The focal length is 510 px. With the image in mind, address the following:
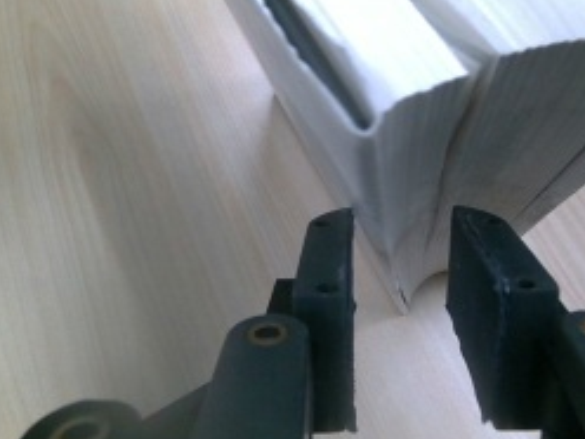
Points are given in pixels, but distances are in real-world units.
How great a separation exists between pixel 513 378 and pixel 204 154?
0.766 feet

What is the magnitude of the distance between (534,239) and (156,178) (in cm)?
20.2

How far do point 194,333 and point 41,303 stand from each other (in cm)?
7.5

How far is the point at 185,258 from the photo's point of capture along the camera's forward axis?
26.5 centimetres

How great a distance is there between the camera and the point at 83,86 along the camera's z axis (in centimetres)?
30.4

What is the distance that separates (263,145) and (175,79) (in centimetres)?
6.6

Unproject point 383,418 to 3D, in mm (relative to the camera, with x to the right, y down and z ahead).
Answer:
(42, 92, 231)

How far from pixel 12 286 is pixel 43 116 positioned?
0.095 meters

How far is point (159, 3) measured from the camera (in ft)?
1.058

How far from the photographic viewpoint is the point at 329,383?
0.077 m

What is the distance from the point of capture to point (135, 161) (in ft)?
0.937

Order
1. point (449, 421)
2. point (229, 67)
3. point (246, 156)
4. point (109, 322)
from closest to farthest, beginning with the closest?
point (449, 421), point (109, 322), point (246, 156), point (229, 67)

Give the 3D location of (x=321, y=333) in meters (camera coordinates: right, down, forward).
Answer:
(0.005, 0.017, 0.076)

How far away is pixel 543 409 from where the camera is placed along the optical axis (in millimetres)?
72

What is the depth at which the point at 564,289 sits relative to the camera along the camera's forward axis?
24.7 cm

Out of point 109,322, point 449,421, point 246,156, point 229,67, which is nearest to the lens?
point 449,421

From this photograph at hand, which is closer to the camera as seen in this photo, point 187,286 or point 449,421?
point 449,421

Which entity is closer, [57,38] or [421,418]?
[421,418]

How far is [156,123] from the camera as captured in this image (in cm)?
29.3

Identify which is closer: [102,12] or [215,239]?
[215,239]

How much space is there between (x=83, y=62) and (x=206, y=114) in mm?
79

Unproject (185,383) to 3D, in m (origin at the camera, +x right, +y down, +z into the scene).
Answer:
(-0.048, 0.075, 0.243)

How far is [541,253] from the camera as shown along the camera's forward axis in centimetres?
25.4
